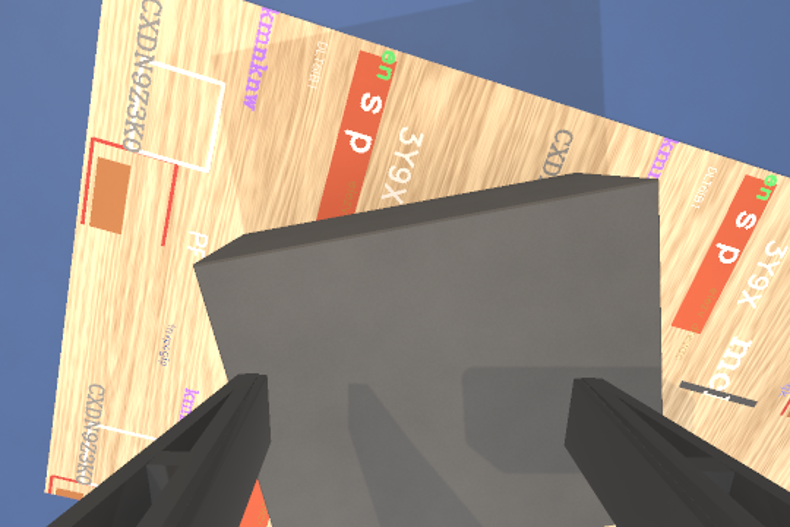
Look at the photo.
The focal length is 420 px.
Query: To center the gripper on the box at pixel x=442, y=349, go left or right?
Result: Right, judging by the image.
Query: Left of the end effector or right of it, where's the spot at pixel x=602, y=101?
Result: Right!
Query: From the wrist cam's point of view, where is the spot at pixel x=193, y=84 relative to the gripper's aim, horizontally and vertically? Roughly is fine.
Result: 87 millimetres to the left and 86 millimetres up in the gripper frame.
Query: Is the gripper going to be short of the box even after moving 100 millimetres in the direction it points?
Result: Nope.
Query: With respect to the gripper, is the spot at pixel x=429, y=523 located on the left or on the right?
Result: Pretty sure it's right.
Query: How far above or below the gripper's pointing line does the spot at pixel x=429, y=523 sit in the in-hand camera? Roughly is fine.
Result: Should be 83 millimetres down.
